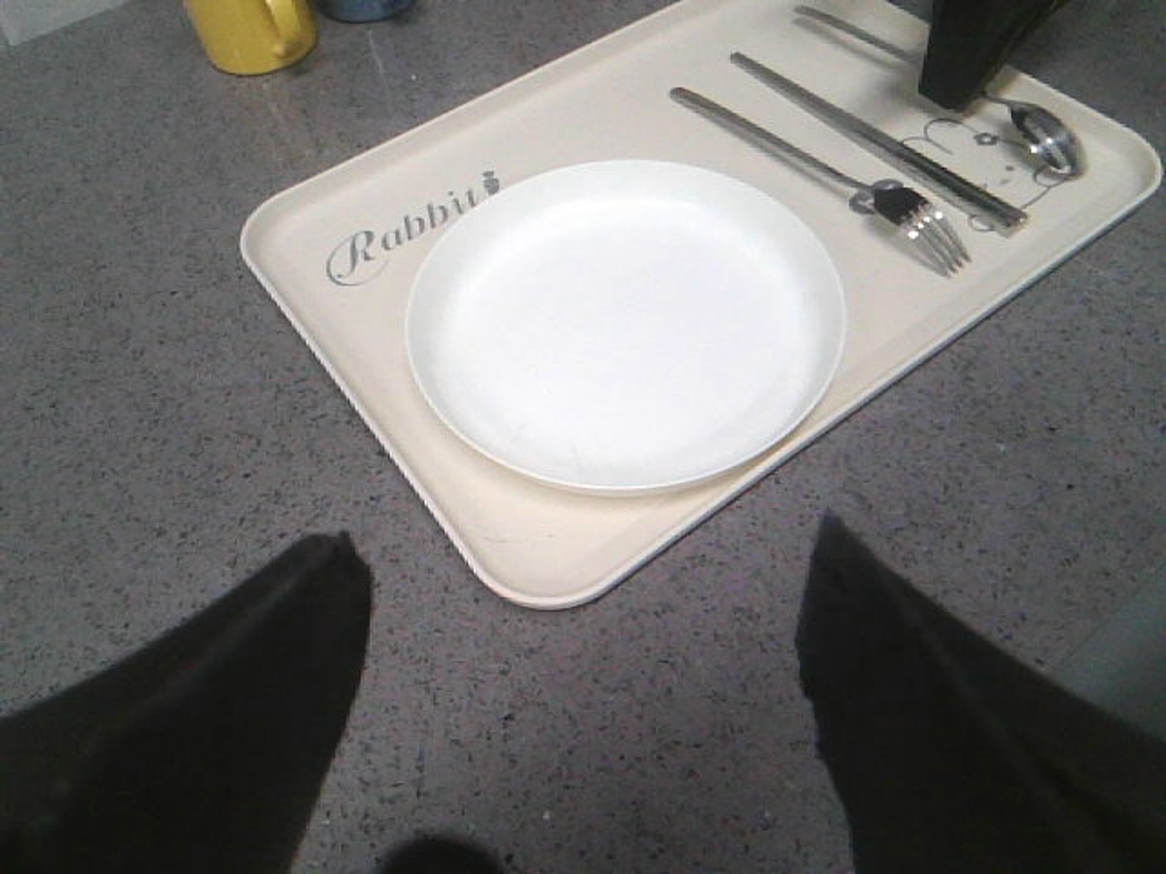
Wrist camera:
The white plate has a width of 7.2 inches.
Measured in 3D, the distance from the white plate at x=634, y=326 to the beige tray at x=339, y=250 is 6.0 inches.
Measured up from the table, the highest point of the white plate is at 0.7 inches.
